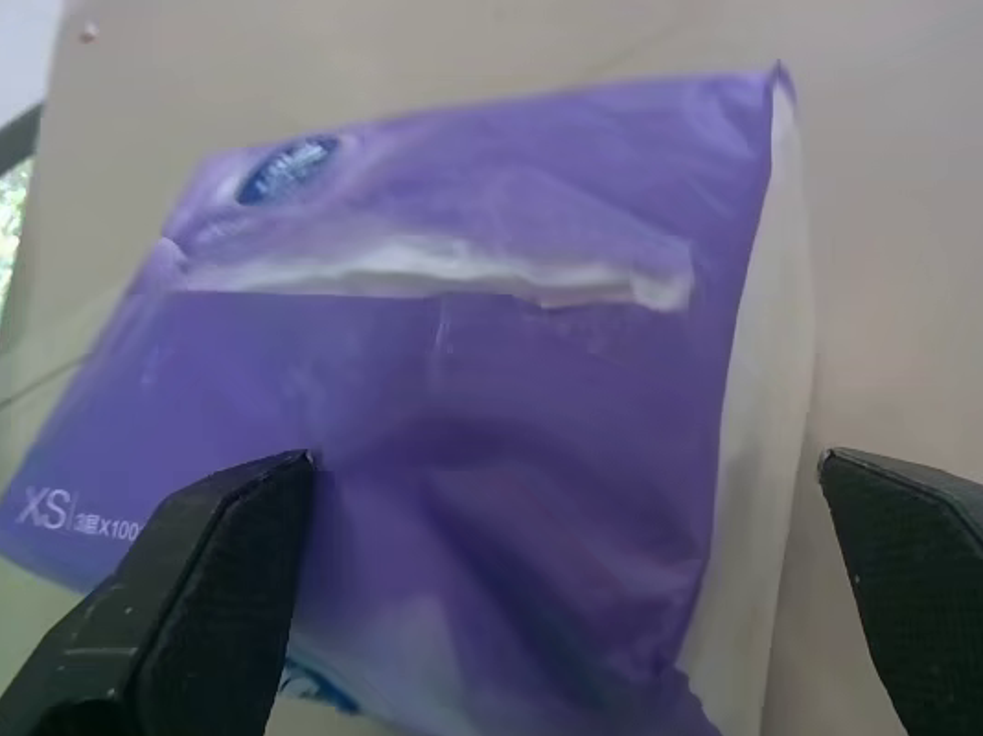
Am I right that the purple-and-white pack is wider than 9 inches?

no

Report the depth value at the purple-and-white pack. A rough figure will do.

4 inches

